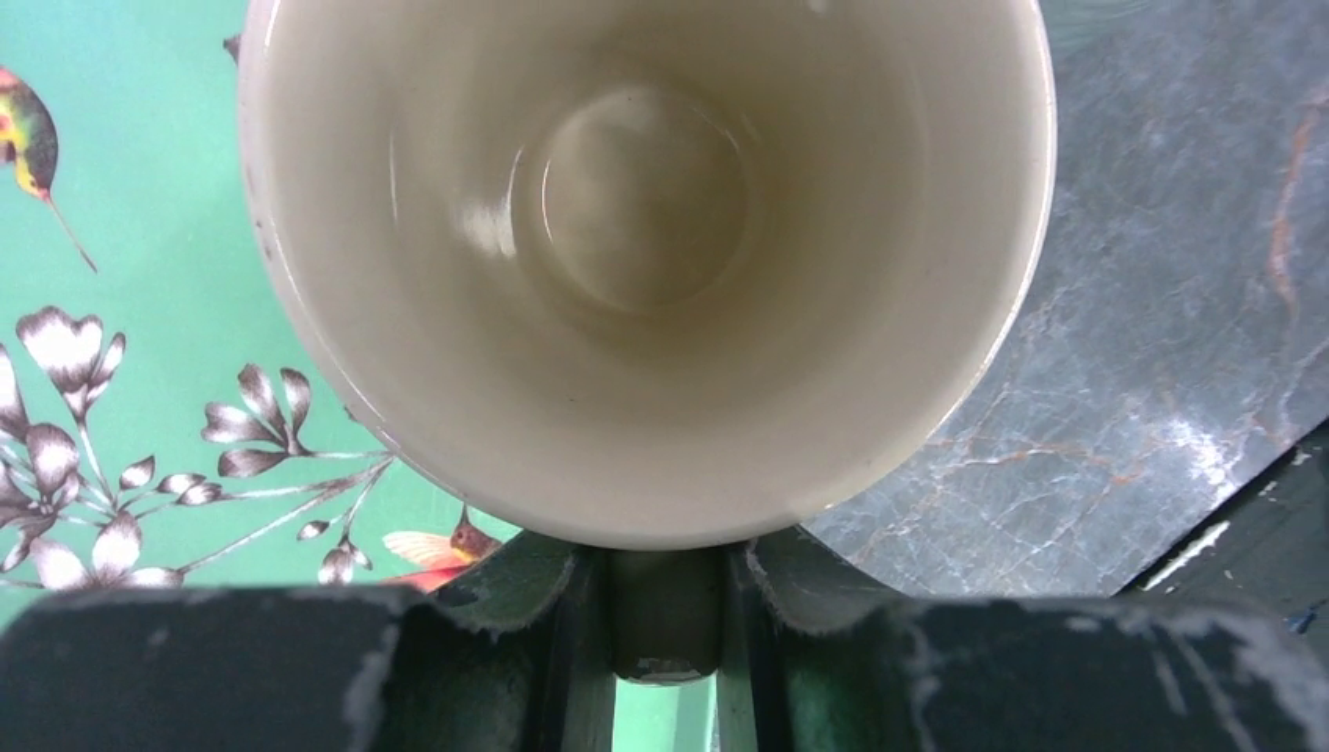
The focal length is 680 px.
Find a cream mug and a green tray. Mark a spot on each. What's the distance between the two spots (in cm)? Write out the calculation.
Cream mug: at (652, 223), depth ≈ 15.6 cm
Green tray: at (196, 477), depth ≈ 23.5 cm
Difference in the image plane ≈ 17.7 cm
Depth difference = 23.5 - 15.6 = 7.9 cm
Distance = sqrt(difference in the image plane^2 + depth difference^2) = sqrt(17.7^2 + 7.9^2) = 19.4 cm
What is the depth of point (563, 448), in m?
0.092
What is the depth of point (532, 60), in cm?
12.0
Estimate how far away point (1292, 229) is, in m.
0.276
